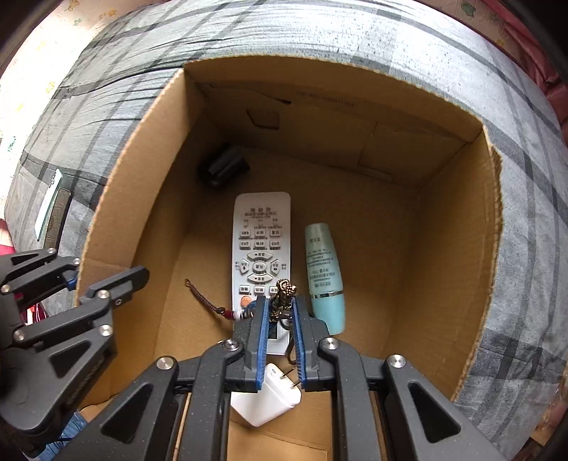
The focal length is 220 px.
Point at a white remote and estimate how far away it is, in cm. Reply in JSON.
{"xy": [261, 218], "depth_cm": 17.0}
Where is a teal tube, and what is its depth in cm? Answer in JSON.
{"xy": [324, 274], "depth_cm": 15.7}
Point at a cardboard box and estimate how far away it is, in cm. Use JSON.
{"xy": [371, 156], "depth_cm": 16.1}
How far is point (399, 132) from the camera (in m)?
0.122
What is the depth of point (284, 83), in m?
0.119
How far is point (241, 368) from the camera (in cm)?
6.8
